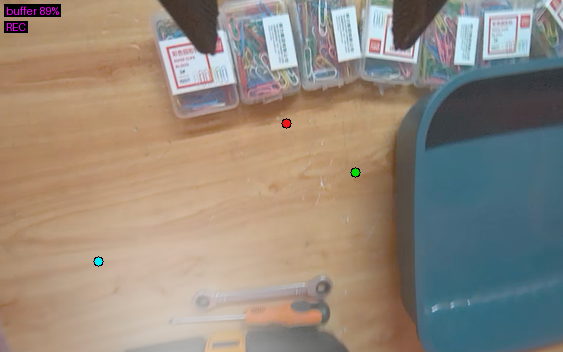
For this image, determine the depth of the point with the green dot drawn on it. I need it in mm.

321

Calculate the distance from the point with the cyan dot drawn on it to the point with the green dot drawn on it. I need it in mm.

250

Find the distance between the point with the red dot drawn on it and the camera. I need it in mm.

307

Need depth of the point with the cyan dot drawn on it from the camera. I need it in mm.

301

